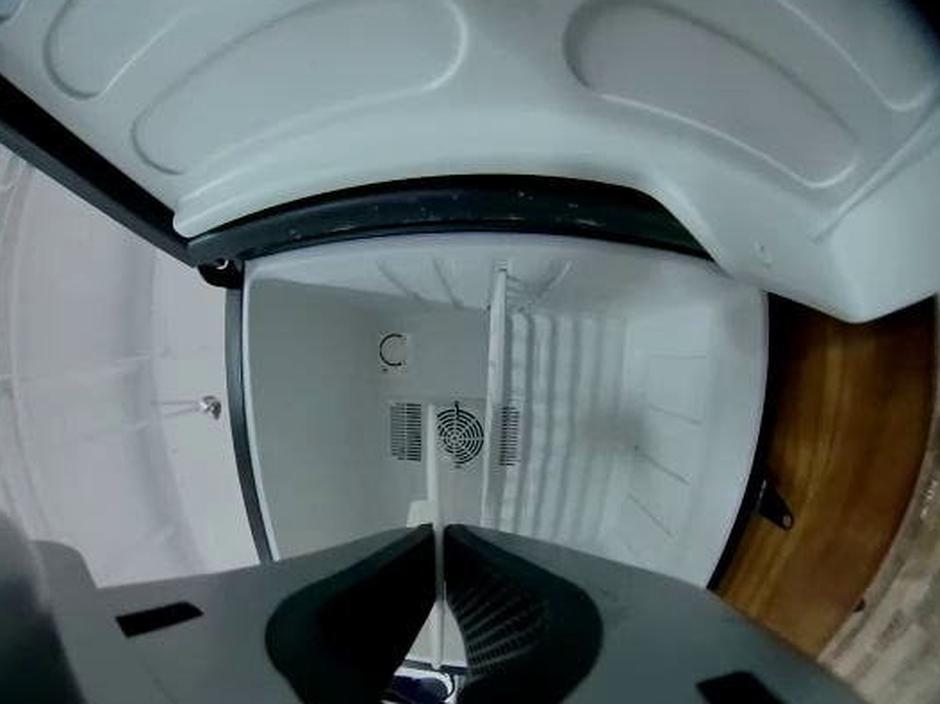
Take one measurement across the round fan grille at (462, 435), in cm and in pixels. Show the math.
True size ≈ 8.4 cm
Opposite edges: (447, 410), (475, 457)
Size in the image = √((475 − 447)² + (457 − 410)²) = 55 px
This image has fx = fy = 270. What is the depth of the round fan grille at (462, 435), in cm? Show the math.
Distance from the camera = focal length × true size / size in the image = 270 × 8.4 / 55 = 41.2 cm
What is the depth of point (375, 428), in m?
0.416
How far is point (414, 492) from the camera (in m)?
0.422
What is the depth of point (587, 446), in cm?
37.4
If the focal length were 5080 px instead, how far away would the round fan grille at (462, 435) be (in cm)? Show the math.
Distance from the camera = focal length × true size / size in the image = 5080 × 8.4 / 55 = 775.9 cm
